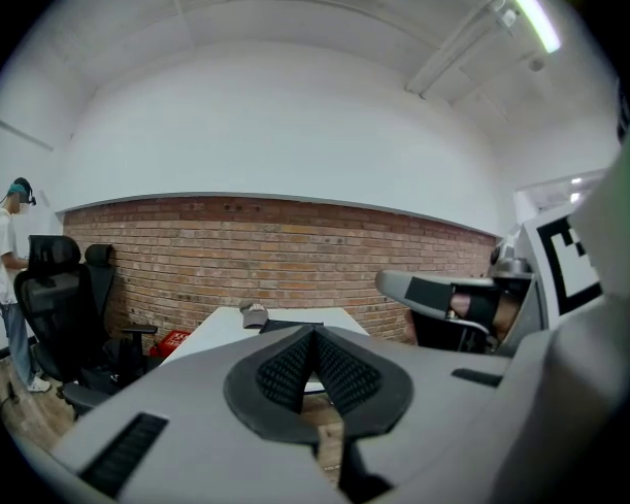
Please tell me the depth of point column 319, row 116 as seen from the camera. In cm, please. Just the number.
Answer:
82.0
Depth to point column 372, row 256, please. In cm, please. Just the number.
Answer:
106.7
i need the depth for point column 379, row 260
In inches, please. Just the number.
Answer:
42.5
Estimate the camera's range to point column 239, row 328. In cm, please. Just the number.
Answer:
66.0
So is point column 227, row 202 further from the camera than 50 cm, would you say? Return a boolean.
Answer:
True
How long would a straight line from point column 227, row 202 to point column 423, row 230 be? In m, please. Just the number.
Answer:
1.501
